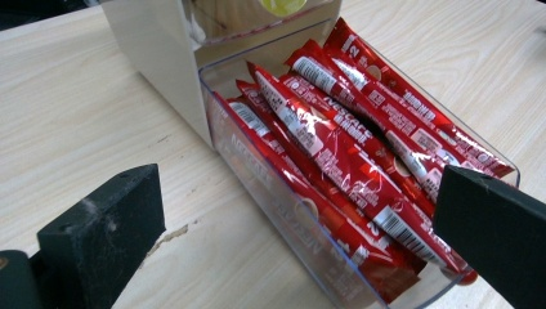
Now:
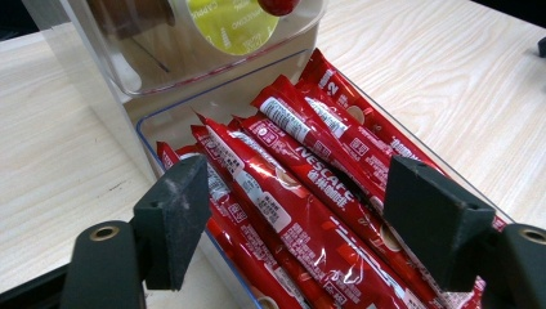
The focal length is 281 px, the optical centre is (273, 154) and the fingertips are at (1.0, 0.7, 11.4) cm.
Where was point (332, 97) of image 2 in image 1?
[354, 58]
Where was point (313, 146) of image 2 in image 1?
[339, 94]
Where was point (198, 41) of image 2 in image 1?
[252, 2]
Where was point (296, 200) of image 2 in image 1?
[327, 131]
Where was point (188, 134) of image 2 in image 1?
[231, 88]
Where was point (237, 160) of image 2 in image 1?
[281, 98]
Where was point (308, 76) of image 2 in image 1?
[332, 42]
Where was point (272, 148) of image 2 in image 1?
[304, 98]
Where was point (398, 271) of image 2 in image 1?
[407, 190]
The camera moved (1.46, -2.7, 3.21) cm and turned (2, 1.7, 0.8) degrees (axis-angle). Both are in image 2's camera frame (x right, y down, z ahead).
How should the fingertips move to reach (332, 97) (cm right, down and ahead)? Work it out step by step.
In image 1: (354, 58)
Lens distortion: small
With the camera's turn undone = (354, 58) rotated by (-2, -1.7, -0.8) degrees = (343, 69)
Disparity in y = 69 - 97 = -28 px
Pixels from centre = 69 - 154 = -85 px
Depth = (focal length × move down - pixels from centre × move ahead) / disparity = (281 × (-2.7) - (-85) × 3.21) / (-28) = (-758.7 - (-272.85)) / (-28) = -485.85 / (-28) = 17.4 cm
Right of the camera = (x - centre x) × depth / focal length = (332 - 273) × 17.4 / 281 = 3.7 cm
Down from the camera = (y - centre y) × depth / focal length = (97 - 154) × 17.4 / 281 = -3.5 cm
From the fingertips = (right, down, depth) - fingertips = (3.7, -3.5, 17.4) - (1.0, 0.7, 11.4) = (2.7, -4.2, 6.0) cm
Between the fingers? no
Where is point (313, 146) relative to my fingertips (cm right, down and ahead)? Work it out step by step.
In image 1: (339, 94)
Lens distortion: small
With the camera's turn undone = (339, 94) rotated by (-2, -1.7, -0.8) degrees = (329, 104)
Disparity in y = 104 - 146 = -42 px
Pixels from centre = 104 - 154 = -50 px
Depth = (focal length × move down - pixels from centre × move ahead) / disparity = (281 × (-2.7) - (-50) × 3.21) / (-42) = (-758.7 - (-160.5)) / (-42) = -598.2 / (-42) = 14.2 cm
Right of the camera = (x - centre x) × depth / focal length = (313 - 273) × 14.2 / 281 = 2.0 cm
Down from the camera = (y - centre y) × depth / focal length = (146 - 154) × 14.2 / 281 = -0.4 cm
From the fingertips = (right, down, depth) - fingertips = (2.0, -0.4, 14.2) - (1.0, 0.7, 11.4) = (1.0, -1.1, 2.8) cm
Between the fingers? no
